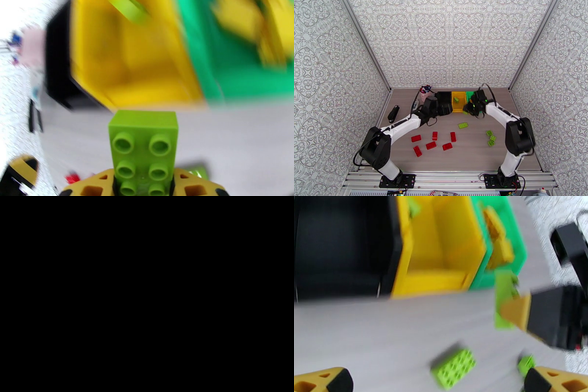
So is the green bin @ (x=518, y=246) closer to the fingertips, or the yellow bin @ (x=425, y=283)?

The yellow bin

